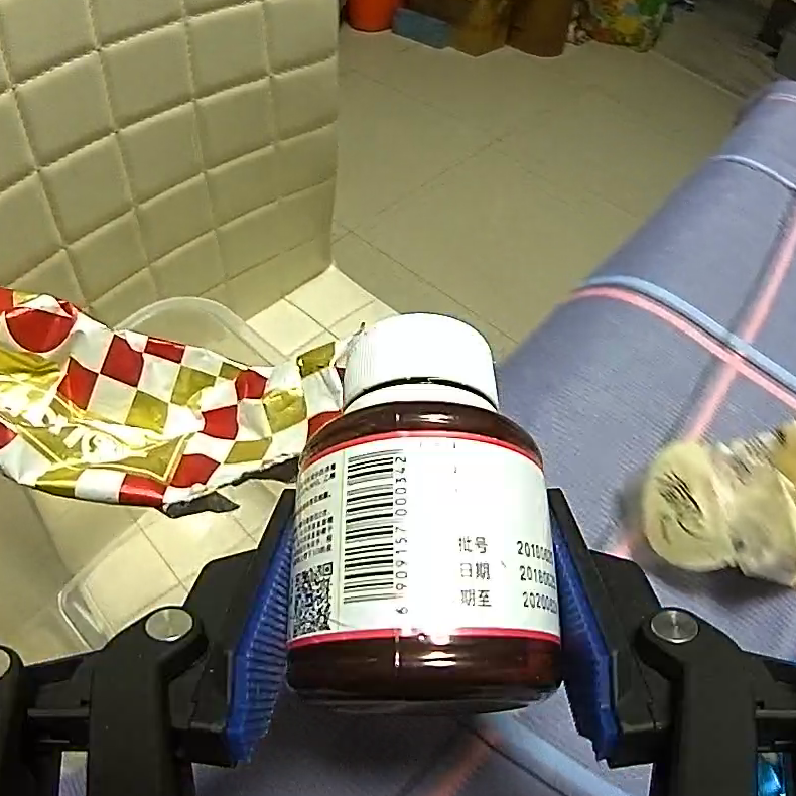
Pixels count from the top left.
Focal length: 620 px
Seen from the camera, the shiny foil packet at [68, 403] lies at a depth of 16 centimeters.
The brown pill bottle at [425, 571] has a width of 4 centimeters.
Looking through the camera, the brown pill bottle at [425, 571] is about 8 centimeters away.
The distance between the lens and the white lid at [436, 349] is 11 centimeters.
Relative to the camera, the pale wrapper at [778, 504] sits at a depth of 14 centimeters.
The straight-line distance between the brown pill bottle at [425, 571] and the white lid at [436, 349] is 4 centimeters.
